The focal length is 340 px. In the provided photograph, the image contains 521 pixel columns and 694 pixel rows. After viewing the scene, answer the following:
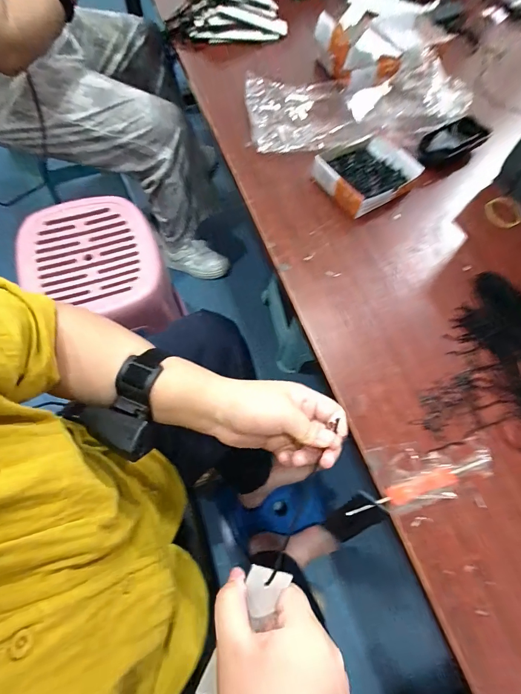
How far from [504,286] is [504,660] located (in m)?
0.38

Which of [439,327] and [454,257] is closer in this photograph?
[439,327]

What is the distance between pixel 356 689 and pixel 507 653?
2.845 feet

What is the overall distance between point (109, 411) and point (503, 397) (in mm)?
399

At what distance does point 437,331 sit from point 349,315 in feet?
0.33

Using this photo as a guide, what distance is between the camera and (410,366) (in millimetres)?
377

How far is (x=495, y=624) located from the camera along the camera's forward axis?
0.27m

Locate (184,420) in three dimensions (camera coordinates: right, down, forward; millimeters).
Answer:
(-70, 69, 306)

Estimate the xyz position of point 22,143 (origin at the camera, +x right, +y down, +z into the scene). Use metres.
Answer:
(-0.604, -0.511, 0.861)

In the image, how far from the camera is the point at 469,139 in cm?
52.3

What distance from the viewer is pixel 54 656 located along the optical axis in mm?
183

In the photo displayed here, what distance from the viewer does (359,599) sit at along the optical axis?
0.90 metres

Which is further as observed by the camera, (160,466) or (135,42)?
(135,42)

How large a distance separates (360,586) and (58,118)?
4.599 ft

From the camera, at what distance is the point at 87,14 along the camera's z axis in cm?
97.2

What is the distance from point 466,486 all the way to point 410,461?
5.4 centimetres

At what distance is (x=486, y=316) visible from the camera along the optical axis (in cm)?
41.0

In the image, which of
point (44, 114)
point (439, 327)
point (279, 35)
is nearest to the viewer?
point (439, 327)

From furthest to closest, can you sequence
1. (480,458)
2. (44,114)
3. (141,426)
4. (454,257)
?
(44,114) > (454,257) > (480,458) > (141,426)

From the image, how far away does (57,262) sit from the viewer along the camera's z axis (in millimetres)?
731

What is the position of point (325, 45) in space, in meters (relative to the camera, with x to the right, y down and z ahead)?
(0.109, -0.512, 0.611)

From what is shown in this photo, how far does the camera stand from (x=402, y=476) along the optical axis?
320 millimetres

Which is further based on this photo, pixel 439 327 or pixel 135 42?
pixel 135 42
